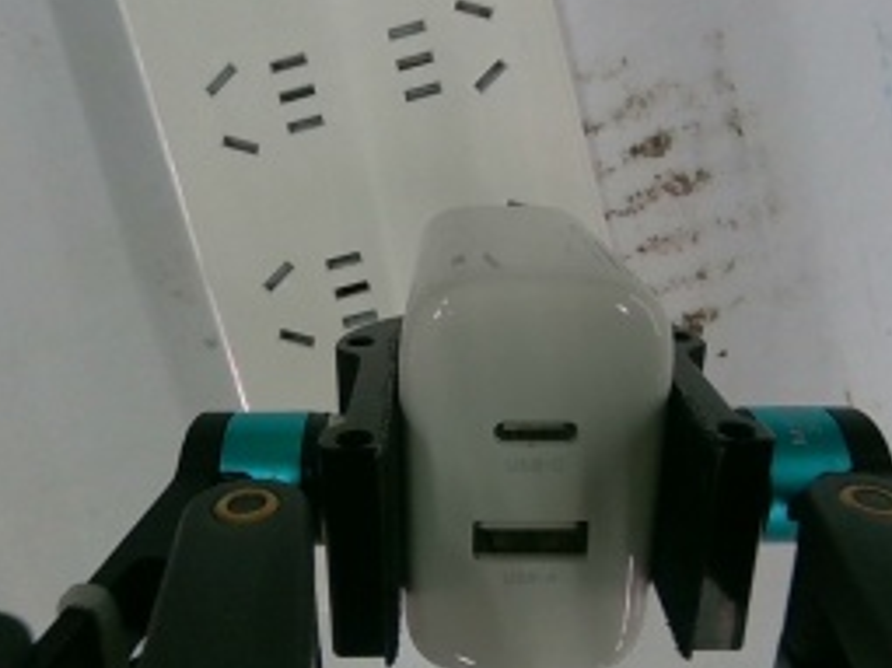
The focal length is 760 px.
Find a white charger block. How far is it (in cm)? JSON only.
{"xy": [536, 456], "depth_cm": 8.5}
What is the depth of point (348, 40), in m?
0.15
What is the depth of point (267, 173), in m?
0.16
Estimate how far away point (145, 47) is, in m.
0.15
